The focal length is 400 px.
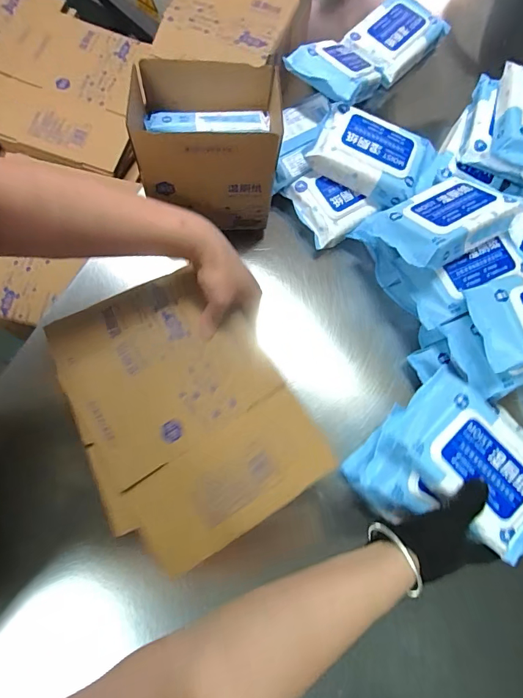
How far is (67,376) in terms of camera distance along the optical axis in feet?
1.460

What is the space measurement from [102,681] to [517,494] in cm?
39.8

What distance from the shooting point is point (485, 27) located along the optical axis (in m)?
0.881

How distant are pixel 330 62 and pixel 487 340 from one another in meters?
0.426

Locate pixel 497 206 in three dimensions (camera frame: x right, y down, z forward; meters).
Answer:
(0.286, -0.172, 0.482)

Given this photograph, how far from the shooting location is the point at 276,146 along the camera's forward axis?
0.422 meters

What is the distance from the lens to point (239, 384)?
43.9 centimetres

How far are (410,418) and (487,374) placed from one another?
0.396ft

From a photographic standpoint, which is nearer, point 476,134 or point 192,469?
point 192,469

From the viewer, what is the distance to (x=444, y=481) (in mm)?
409

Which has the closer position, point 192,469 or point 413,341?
point 192,469

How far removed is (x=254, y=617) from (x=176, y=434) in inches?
7.35

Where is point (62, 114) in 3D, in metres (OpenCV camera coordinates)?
(-0.307, -0.362, 0.615)

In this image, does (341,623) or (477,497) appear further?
(477,497)

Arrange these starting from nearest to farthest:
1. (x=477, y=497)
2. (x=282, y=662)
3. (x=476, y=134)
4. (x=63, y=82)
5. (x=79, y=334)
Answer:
1. (x=282, y=662)
2. (x=477, y=497)
3. (x=79, y=334)
4. (x=476, y=134)
5. (x=63, y=82)

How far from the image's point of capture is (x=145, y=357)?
448 millimetres

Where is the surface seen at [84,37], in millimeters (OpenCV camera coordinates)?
(-289, -508, 649)

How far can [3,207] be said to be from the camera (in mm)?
319

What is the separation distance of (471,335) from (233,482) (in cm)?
33.4

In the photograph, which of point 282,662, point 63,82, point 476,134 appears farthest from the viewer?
point 63,82

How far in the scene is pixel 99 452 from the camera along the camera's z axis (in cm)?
43.1

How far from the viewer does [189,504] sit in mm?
413

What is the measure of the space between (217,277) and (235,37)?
341mm
